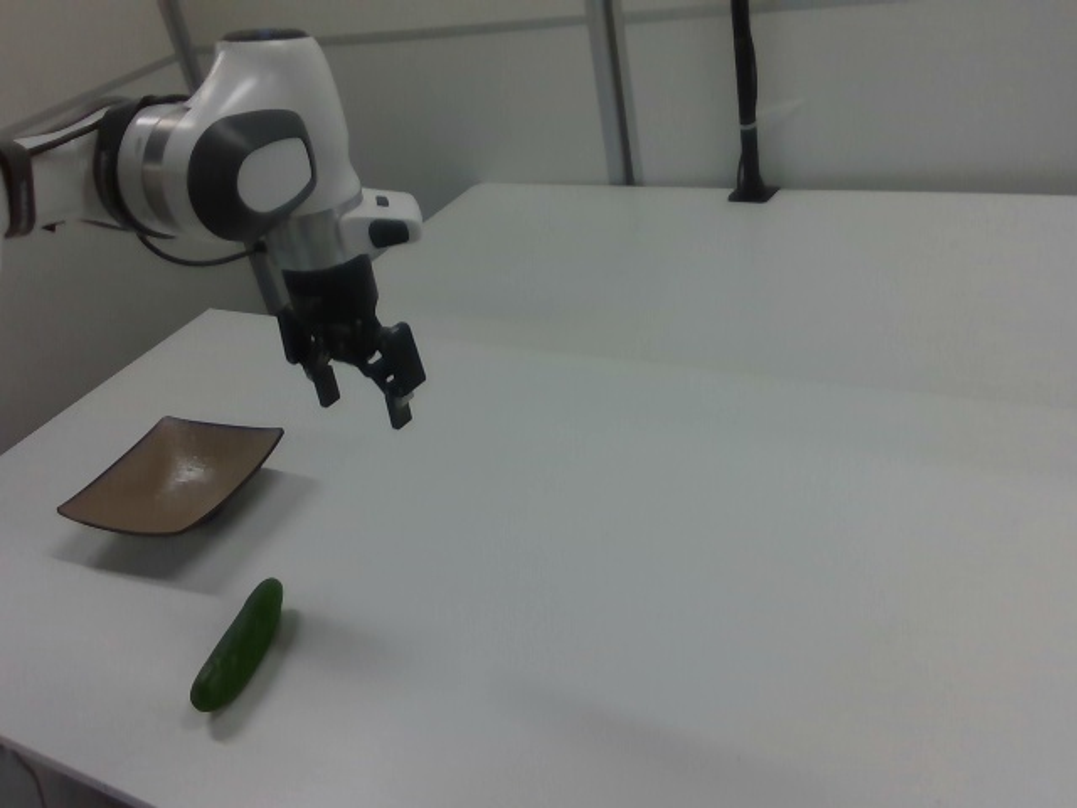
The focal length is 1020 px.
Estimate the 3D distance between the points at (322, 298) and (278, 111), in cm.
16.5
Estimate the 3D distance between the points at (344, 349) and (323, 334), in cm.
2.8
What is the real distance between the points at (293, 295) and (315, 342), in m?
0.061
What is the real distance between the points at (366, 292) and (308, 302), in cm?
4.9
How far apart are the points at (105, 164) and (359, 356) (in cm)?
25.6
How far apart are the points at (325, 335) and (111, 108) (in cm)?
25.1
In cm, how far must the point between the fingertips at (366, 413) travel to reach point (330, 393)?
4.5
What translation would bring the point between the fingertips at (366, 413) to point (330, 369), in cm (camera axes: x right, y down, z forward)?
-3.5, -4.1, 1.0
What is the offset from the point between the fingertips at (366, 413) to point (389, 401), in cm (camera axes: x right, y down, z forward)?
2.9, -1.1, -5.0
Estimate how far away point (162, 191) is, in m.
0.715
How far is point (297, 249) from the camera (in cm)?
82.2
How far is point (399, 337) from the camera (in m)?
0.873
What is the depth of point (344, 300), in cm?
85.8
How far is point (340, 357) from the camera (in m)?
0.917
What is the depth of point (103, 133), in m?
0.742
